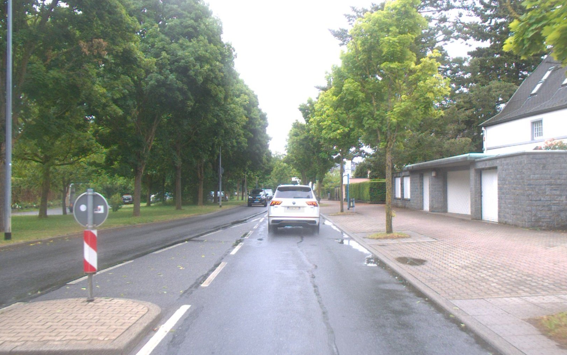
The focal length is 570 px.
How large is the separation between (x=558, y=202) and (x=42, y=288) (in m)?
16.2

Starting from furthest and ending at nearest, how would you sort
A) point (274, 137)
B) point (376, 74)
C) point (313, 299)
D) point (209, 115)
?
point (274, 137)
point (209, 115)
point (376, 74)
point (313, 299)

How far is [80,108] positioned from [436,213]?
17157 mm

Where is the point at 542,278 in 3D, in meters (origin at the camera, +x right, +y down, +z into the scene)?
(4.13, 1.53, 8.93)

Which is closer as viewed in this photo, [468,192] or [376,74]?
[376,74]

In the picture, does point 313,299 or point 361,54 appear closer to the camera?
point 313,299

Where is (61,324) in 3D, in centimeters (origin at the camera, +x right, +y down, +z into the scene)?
(-245, 154, 635)

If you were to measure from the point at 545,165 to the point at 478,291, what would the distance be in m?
11.4

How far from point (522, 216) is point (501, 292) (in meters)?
11.3

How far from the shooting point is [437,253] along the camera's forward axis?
42.7 ft

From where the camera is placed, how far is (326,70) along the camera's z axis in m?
19.2

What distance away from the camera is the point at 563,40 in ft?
18.6

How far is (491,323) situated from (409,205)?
30123 millimetres

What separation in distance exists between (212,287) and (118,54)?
45.0ft

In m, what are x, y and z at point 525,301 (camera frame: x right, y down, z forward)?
(3.18, 1.56, 7.34)

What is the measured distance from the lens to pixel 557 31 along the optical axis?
5.50 meters

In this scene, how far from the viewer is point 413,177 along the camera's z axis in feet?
114

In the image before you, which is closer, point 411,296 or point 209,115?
point 411,296

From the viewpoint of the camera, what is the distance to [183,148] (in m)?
45.6

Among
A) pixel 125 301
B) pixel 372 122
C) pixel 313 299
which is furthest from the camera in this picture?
pixel 372 122

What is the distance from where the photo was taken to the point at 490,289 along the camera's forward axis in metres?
8.27

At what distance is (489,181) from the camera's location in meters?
22.5

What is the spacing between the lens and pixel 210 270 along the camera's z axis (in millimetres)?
10610
